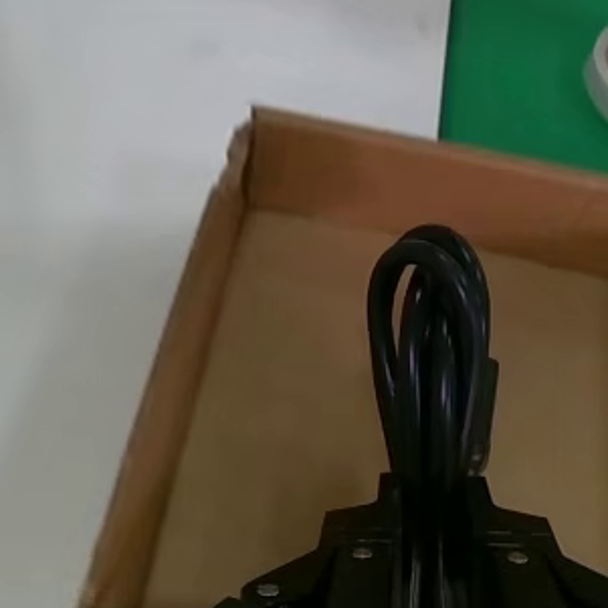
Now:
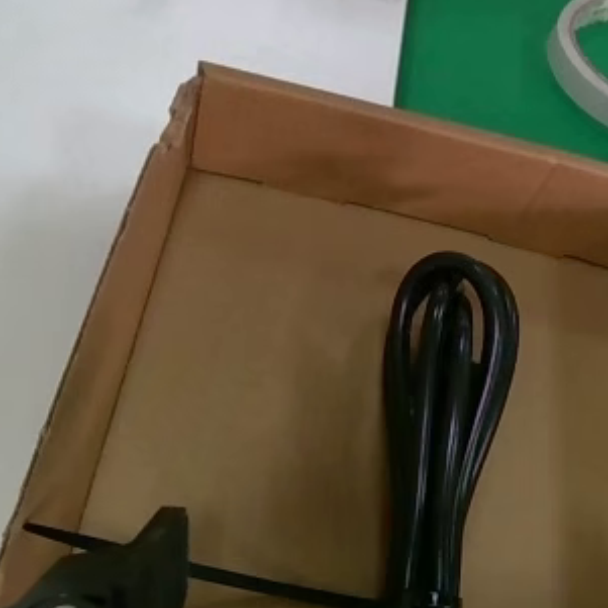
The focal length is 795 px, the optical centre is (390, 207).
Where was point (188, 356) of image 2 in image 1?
[251, 384]
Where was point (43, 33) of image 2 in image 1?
[105, 83]
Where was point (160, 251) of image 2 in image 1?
[221, 285]
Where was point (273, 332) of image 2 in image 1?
[330, 359]
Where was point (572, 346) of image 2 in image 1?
out of view
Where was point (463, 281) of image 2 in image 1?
moved
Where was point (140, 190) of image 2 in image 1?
[203, 228]
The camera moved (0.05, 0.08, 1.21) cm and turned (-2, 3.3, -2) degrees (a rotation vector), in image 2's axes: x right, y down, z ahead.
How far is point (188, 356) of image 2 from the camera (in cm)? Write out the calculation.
Same point in image 1: (251, 384)
Lens distortion: small
With the camera's turn undone = (251, 384) rotated by (2, -3.3, 2) degrees = (199, 351)
Parallax in x = 199 - 188 = 11 px
Pixels from centre = 199 - 390 = -191 px
Depth = (focal length × move right - pixels from centre × move ahead) / parallax = (795 × 0.05 - (-191) × 1.21) / 11 = (39.75 - (-231.11)) / 11 = 270.86 / 11 = 24.6 cm
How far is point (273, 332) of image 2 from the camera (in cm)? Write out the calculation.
Same point in image 1: (330, 359)
Lens distortion: small
With the camera's turn undone = (330, 359) rotated by (2, -3.3, 2) degrees = (279, 328)
Parallax in x = 279 - 273 = 6 px, too small to triangulate
Estimated depth ≈ 26.2 cm
